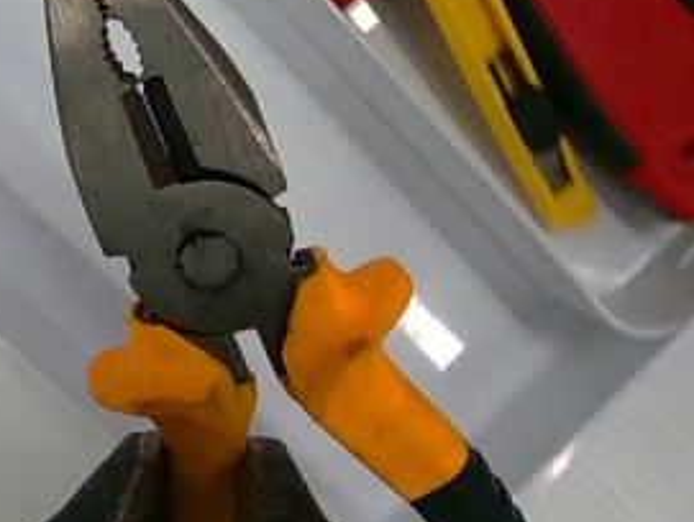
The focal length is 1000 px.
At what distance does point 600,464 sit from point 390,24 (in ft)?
0.429

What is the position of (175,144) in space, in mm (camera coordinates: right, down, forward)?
(-23, -15, 132)

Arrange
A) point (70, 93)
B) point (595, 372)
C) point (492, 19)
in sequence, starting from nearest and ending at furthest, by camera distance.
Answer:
point (70, 93) → point (492, 19) → point (595, 372)

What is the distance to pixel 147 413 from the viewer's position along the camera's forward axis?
0.133m

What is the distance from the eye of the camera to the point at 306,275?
0.440 ft

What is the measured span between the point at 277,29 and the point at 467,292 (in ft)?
0.264

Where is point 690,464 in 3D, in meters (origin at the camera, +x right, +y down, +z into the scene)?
(0.094, 0.057, 0.283)

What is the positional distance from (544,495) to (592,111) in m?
0.105

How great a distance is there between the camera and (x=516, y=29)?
0.775 feet

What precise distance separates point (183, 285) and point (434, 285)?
13.2 cm

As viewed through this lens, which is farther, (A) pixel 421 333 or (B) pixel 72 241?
(A) pixel 421 333

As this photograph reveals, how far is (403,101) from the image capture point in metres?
0.234

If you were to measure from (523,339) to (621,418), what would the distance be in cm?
3.8

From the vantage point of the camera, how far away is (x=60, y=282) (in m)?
0.239

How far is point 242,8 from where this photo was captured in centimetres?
23.8

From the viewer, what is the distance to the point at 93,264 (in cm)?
24.0

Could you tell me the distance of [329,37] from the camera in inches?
9.03

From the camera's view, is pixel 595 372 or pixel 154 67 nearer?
pixel 154 67

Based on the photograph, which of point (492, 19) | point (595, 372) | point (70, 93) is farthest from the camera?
point (595, 372)

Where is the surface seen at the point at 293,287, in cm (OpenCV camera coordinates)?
(-0.7, 0.4, 13.4)

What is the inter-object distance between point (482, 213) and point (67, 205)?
0.101 m

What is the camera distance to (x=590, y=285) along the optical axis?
265 mm

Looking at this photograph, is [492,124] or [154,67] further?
[492,124]
